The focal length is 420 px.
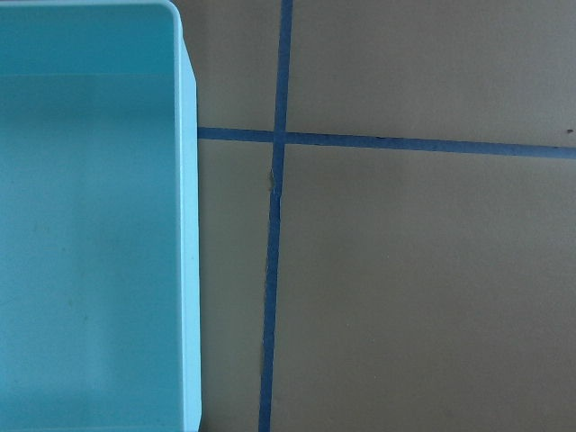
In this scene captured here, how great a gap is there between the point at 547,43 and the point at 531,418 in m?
0.34

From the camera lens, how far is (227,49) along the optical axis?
14.59 inches

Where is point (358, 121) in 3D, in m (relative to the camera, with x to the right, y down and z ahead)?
(0.062, -0.083, 0.373)

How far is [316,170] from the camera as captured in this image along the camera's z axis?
371 mm

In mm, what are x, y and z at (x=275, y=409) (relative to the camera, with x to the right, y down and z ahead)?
(-12, 170, 365)

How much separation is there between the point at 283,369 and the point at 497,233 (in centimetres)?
22.7

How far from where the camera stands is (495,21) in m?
0.38

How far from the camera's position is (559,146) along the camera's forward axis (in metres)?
0.38

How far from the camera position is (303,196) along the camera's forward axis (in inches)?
14.56

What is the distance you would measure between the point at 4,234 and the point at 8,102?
11.5 centimetres

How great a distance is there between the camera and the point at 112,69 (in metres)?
0.36

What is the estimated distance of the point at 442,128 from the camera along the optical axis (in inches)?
14.77

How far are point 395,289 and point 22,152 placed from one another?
1.142 feet

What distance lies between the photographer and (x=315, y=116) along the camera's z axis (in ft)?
1.22

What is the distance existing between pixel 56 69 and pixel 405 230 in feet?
1.10

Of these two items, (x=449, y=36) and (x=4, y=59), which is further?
(x=449, y=36)

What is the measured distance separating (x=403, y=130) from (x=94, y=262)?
0.971 feet

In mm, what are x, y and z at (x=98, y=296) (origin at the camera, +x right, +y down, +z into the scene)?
(-165, 71, 359)

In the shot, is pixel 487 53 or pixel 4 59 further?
pixel 487 53

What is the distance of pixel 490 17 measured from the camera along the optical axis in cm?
37.9
